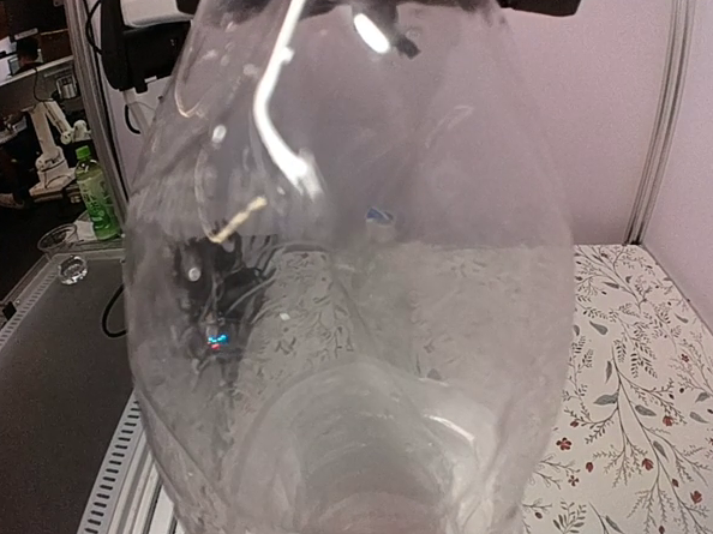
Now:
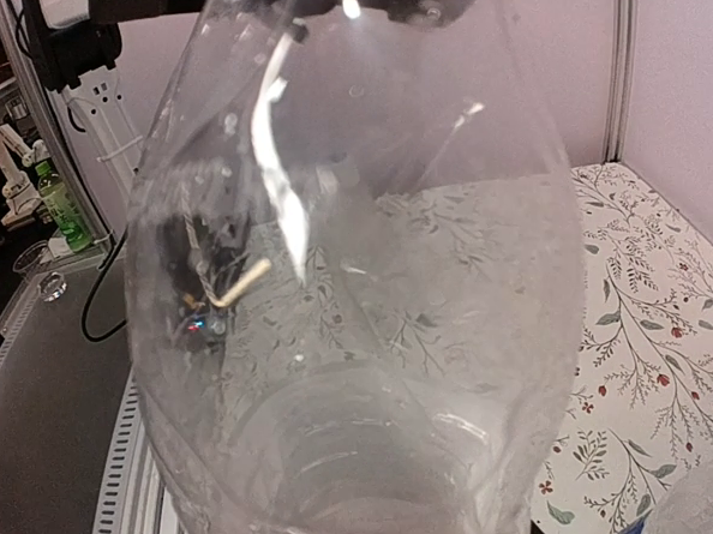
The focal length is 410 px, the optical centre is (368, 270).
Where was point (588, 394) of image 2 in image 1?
[576, 468]
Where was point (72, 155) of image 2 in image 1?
[115, 147]
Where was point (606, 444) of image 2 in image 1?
[585, 517]
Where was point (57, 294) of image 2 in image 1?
[76, 279]
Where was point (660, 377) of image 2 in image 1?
[645, 461]
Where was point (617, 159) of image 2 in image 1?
[639, 241]
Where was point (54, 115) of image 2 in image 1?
[105, 104]
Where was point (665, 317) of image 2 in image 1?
[659, 405]
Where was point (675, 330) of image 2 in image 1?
[666, 418]
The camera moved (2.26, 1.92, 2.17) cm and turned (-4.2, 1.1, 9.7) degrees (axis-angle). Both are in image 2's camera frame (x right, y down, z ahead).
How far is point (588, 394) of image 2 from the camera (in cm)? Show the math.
In image 1: (576, 468)
Lens distortion: too large to triangulate
Depth by eye ≈ 35.2 cm
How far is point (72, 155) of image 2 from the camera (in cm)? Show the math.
In image 1: (115, 147)
Lens distortion: too large to triangulate
Depth by eye ≈ 58.5 cm
